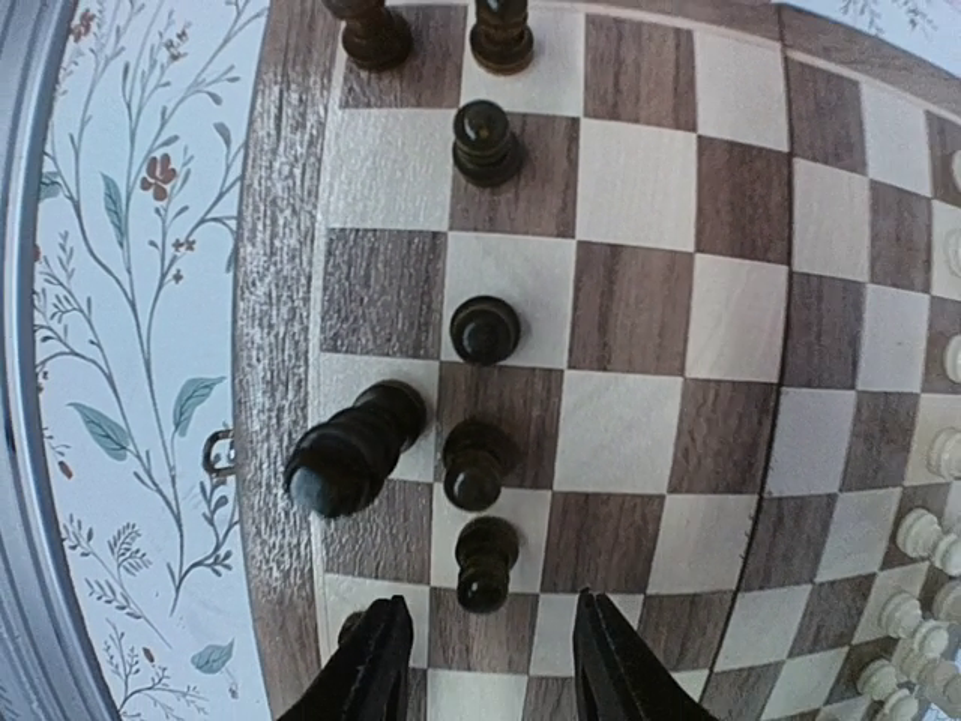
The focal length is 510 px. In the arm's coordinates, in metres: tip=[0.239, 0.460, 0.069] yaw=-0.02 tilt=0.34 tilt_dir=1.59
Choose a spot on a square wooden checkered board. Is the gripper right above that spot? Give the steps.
Square wooden checkered board: pixel (661, 308)
Going straight down, the gripper lands at: (490, 599)
Gap right in the image ~ 0.043 m
Gap up in the image ~ 0.060 m
Image right, in the arm's axes = (cos(yaw), sin(yaw)) = (cos(-0.02), sin(-0.02)) = (1.000, -0.020)
Image up, in the arm's axes = (-sin(yaw), cos(yaw)) = (0.020, 1.000)
Move = gap right * image right + gap up * image up = 0.043 * (1.000, -0.020) + 0.060 * (0.020, 1.000) = (0.044, 0.059) m
Target = tip + move = (0.239, 0.460) + (0.044, 0.059) = (0.283, 0.519) m
Distance to move = sqrt(0.044**2 + 0.059**2) = 0.074 m
Lined up (within 0.02 m)? 0.074 >= 0.02, so no
